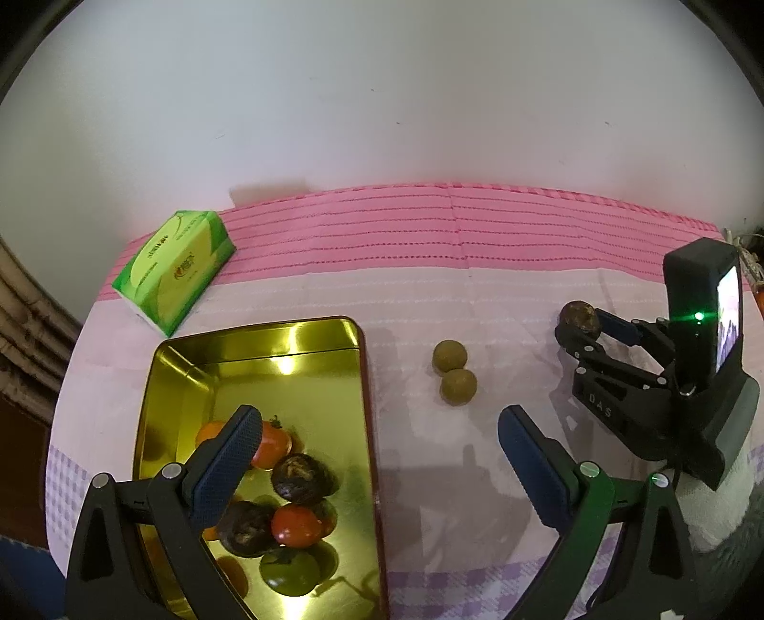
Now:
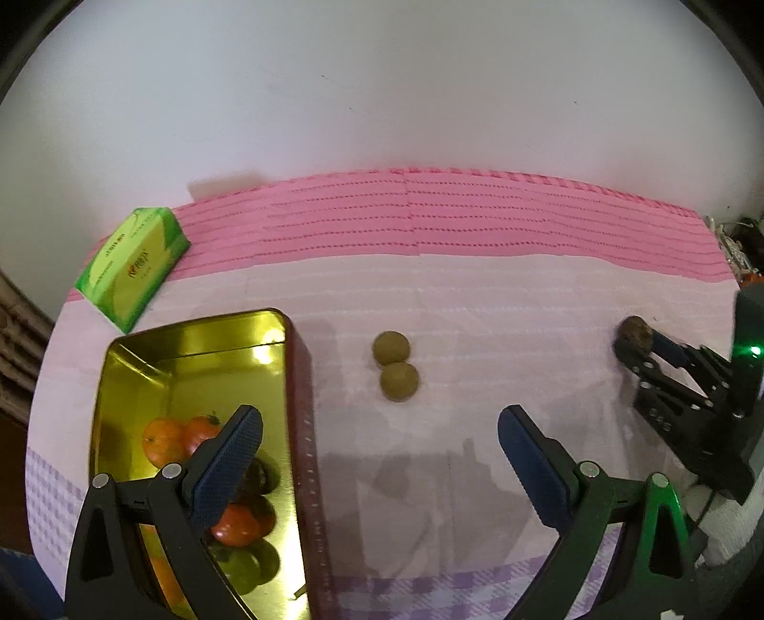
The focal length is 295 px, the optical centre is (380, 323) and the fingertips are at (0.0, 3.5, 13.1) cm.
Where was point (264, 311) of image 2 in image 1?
[335, 318]
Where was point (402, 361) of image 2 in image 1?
[461, 368]
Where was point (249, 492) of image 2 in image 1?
[314, 494]
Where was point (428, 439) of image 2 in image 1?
[485, 440]
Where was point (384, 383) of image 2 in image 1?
[446, 388]
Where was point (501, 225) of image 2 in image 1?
[542, 241]
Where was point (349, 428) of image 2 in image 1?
[412, 432]
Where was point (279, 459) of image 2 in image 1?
[345, 461]
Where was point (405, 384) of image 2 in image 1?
[466, 389]
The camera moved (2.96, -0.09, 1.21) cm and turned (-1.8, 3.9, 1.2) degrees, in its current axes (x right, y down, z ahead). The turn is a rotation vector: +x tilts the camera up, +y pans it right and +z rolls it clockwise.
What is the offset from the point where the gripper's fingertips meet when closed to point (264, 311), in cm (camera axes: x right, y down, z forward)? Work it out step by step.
Same point in image 1: (335, 318)
Lens distortion: too large to triangulate
Estimated depth ≈ 16.9 cm
Right of the camera ≈ -7.0 cm
Down from the camera ≈ -0.8 cm
From the fingertips = (right, down, depth) − fingertips = (-7.0, -0.8, 16.9) − (0.0, 3.5, 13.1) = (-7.0, -4.3, 3.8) cm
If I closed now, would that point be between the fingertips? no
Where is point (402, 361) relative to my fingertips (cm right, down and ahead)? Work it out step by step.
Same point in image 1: (461, 368)
Lens distortion: too large to triangulate
Estimated depth ≈ 18.9 cm
Right of the camera = (x − centre x) × depth ÷ focal length = (402 − 380) × 18.9 ÷ 295 = 1.4 cm
Down from the camera = (y − centre y) × depth ÷ focal length = (361 − 323) × 18.9 ÷ 295 = 2.4 cm
From the fingertips = (right, down, depth) − fingertips = (1.4, 2.4, 18.9) − (0.0, 3.5, 13.1) = (1.4, -1.1, 5.8) cm
If I closed now, would that point be between the fingertips? no
